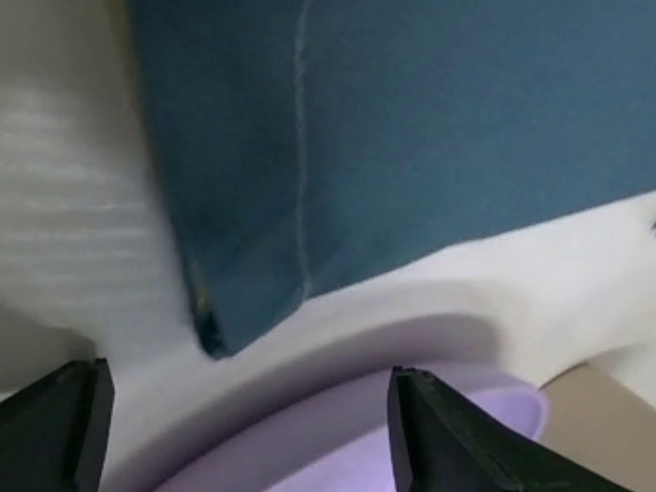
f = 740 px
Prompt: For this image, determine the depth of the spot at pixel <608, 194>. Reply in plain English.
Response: 19.1 centimeters or so.

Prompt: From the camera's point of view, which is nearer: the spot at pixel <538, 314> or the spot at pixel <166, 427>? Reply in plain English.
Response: The spot at pixel <166, 427>, by the look of it.

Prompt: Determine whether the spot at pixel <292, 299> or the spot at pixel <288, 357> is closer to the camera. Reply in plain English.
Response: The spot at pixel <292, 299> is nearer.

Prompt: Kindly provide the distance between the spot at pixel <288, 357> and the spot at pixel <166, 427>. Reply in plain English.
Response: The distance is about 3.5 centimeters.

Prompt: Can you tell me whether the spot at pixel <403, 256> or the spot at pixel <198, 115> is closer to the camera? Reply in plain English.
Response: The spot at pixel <198, 115> is in front.

